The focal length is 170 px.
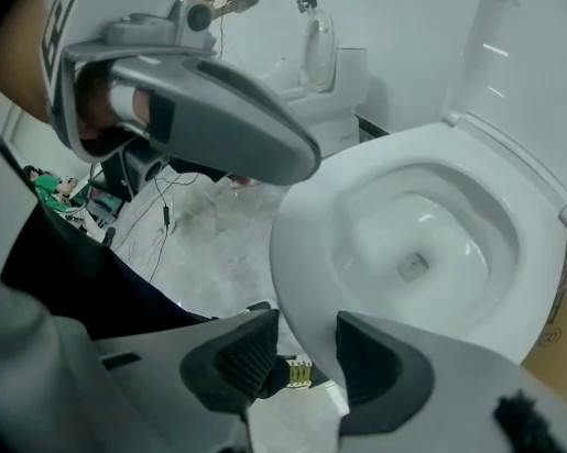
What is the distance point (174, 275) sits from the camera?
812 millimetres

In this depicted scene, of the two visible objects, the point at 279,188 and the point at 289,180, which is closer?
the point at 289,180

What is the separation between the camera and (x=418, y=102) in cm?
52.6

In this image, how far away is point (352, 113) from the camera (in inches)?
31.08

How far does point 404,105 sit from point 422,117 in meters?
0.131

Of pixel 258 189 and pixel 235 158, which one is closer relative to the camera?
pixel 235 158

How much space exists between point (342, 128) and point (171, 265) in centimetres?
126.1

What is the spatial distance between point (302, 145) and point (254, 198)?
2.891 ft

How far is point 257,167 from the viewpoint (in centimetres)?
7.1

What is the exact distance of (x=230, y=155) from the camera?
6.6 cm

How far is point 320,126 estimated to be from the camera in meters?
0.835

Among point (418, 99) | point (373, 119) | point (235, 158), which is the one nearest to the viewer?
point (235, 158)

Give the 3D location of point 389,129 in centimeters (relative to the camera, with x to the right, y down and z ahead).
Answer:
(62.9, -61.0, 81.0)

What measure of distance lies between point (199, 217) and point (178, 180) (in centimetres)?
73.0

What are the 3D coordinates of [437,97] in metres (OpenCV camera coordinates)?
(0.630, -0.567, 0.418)

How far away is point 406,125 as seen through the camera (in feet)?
2.199

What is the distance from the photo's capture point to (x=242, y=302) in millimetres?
614

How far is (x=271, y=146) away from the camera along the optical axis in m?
0.065

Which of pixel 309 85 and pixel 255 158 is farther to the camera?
pixel 309 85

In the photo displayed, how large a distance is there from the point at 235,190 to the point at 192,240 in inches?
15.32

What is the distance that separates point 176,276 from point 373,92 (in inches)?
61.27

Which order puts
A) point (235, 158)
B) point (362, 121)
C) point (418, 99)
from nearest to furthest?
point (235, 158)
point (418, 99)
point (362, 121)

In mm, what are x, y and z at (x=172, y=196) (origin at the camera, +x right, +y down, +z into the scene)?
(-951, -255, 1309)
